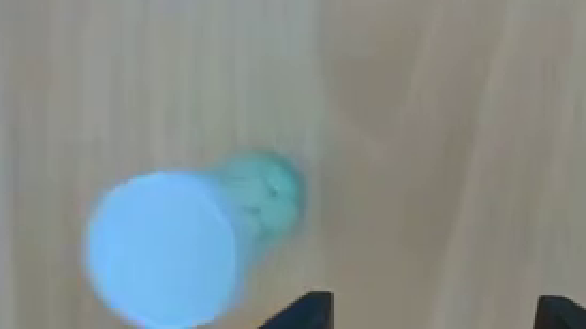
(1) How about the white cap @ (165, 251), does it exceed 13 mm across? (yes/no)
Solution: yes
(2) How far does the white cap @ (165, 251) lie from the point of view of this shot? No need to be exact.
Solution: Roughly 12 cm.
